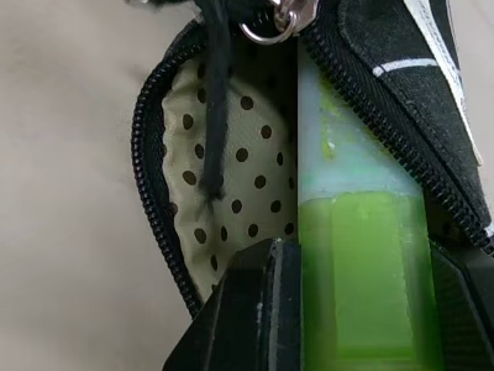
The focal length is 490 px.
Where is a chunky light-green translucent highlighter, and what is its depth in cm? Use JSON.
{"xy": [360, 276], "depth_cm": 8.5}
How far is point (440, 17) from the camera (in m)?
0.127
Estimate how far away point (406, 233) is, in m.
0.089
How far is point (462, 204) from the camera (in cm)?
9.2
